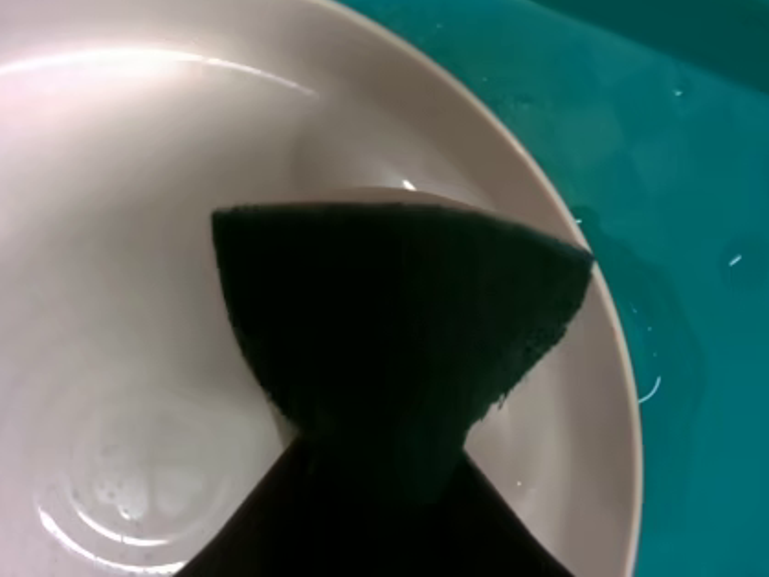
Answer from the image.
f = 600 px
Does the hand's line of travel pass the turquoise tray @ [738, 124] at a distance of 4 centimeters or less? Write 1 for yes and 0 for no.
0
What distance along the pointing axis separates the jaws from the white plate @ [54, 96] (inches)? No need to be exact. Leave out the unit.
2
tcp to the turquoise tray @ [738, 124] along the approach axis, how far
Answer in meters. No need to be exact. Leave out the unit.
0.06
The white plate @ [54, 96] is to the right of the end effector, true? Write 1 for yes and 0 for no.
0
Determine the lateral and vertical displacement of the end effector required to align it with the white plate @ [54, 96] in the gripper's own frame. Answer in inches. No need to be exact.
left by 2; up by 2
